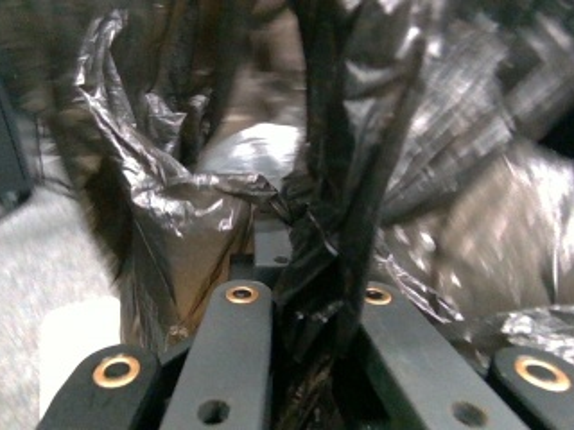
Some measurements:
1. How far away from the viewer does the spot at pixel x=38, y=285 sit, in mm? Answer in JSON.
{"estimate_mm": 1224}
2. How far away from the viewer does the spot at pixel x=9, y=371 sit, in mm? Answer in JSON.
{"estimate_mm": 998}
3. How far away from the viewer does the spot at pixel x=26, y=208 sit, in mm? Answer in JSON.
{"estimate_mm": 1481}
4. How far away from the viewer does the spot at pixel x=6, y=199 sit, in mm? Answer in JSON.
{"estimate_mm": 1458}
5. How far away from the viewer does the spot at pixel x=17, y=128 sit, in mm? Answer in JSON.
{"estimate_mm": 1323}
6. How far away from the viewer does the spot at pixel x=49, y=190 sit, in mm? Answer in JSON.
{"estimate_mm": 1591}
